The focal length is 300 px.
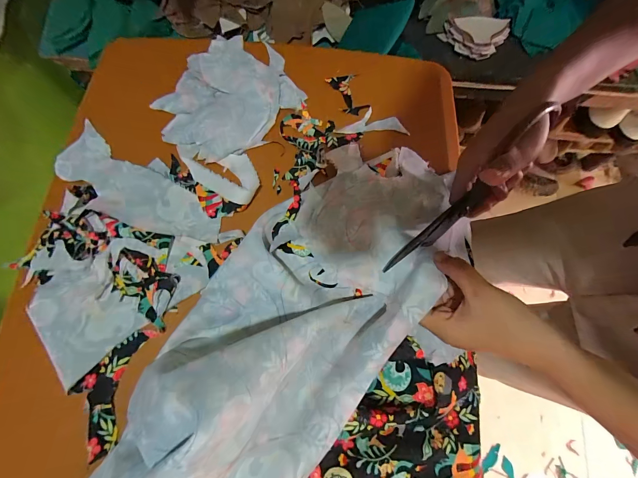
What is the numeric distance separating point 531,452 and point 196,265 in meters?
1.16

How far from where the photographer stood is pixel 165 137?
1.195 feet

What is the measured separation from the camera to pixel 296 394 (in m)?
0.26

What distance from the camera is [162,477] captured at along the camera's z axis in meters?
0.17

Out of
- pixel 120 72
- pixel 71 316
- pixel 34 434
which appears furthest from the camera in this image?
pixel 120 72

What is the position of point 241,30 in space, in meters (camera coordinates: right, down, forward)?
(-0.135, -0.362, 0.515)

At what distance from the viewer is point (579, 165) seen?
1148mm

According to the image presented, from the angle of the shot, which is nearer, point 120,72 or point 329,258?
point 329,258

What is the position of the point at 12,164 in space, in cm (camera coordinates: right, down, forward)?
(-65.9, -16.0, 64.0)

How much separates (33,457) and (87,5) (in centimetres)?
67.9

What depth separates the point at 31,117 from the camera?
635 mm

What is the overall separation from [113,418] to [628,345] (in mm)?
575

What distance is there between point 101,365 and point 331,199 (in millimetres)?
289

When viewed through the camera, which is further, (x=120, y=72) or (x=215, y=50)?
(x=120, y=72)

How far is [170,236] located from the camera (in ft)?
1.07

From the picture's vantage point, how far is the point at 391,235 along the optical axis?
0.963 ft

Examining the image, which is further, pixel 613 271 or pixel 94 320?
pixel 613 271

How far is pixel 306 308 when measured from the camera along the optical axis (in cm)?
29.0

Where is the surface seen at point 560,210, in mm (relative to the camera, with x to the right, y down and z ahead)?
(379, -45, 468)

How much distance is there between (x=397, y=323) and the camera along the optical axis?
0.815 ft

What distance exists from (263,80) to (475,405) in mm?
435

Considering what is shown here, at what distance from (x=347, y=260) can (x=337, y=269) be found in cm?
1.4

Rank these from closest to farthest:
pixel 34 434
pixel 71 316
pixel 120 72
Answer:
1. pixel 71 316
2. pixel 34 434
3. pixel 120 72
